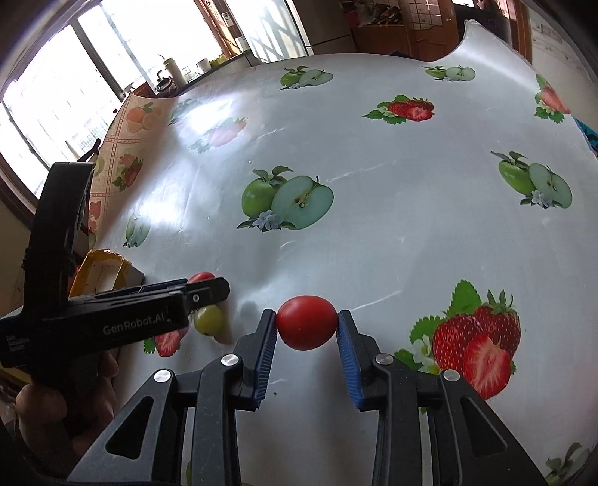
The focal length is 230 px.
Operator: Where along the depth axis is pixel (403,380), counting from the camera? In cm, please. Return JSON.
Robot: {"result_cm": 6.2}
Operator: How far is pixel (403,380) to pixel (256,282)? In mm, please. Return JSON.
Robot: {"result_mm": 142}
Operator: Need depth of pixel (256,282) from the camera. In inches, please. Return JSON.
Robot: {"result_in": 7.2}
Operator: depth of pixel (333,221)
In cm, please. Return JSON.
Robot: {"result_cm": 18.4}
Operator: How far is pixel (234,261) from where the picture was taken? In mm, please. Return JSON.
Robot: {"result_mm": 199}
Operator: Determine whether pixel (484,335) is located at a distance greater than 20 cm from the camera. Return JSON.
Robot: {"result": false}
